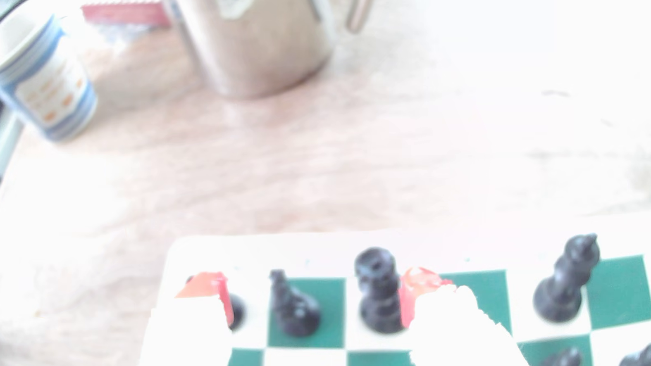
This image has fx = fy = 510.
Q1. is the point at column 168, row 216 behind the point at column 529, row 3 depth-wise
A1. No

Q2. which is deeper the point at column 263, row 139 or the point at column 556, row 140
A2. The point at column 263, row 139, it's more distant.

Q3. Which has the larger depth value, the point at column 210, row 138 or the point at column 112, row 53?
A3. The point at column 112, row 53 is further.

